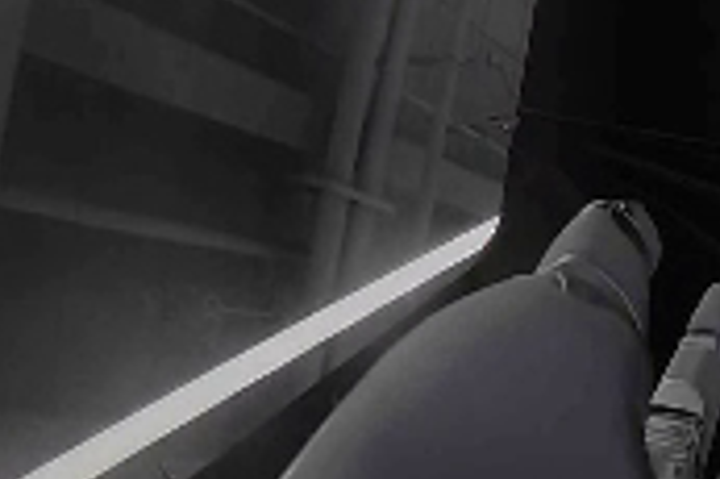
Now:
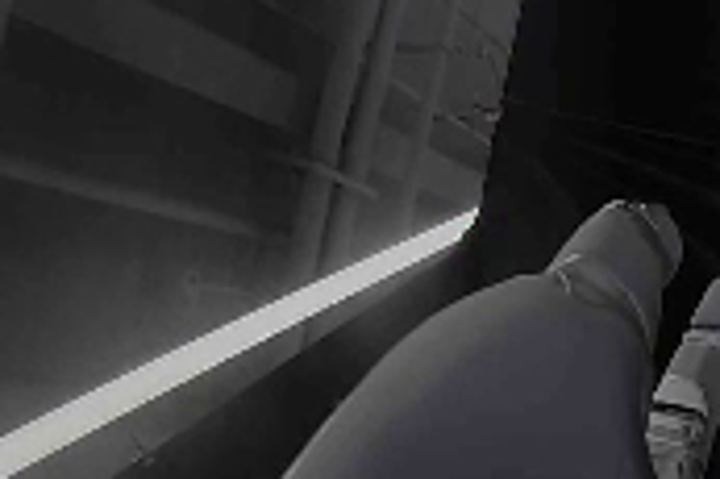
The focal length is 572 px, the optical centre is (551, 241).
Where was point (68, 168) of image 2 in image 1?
[83, 200]
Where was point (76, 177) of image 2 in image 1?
[92, 208]
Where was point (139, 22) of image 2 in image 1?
[149, 51]
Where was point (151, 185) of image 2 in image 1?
[167, 212]
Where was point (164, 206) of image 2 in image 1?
[180, 232]
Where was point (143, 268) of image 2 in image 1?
[162, 296]
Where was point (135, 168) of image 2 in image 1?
[150, 197]
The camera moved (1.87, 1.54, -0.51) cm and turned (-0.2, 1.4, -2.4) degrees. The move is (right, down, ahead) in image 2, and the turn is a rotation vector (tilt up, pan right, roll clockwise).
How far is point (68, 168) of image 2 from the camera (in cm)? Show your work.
Match in image 1: (83, 200)
Lens distortion: too large to triangulate
Depth by eye ≈ 156.5 cm
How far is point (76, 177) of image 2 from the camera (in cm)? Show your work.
Match in image 1: (92, 208)
Lens distortion: too large to triangulate
Depth by eye ≈ 159.7 cm
